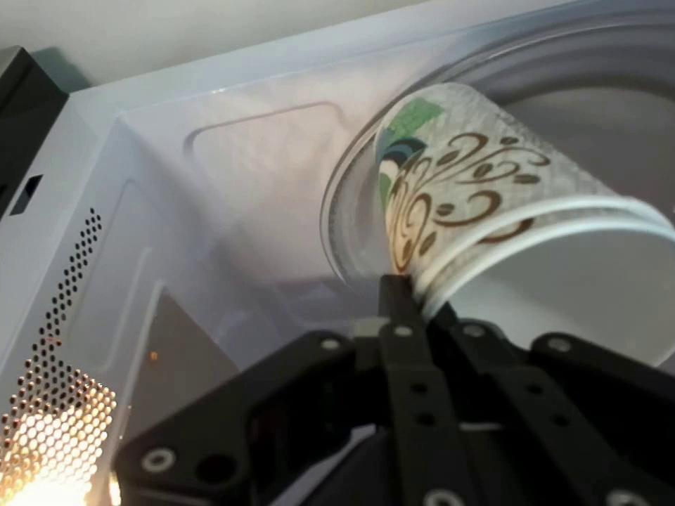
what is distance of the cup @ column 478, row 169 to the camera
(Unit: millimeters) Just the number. 166
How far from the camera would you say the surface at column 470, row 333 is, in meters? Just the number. 0.128
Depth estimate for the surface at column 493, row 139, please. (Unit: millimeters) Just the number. 178
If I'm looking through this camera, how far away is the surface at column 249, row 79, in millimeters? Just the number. 261
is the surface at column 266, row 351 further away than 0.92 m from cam No
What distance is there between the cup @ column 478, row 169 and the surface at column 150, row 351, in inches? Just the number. 7.6
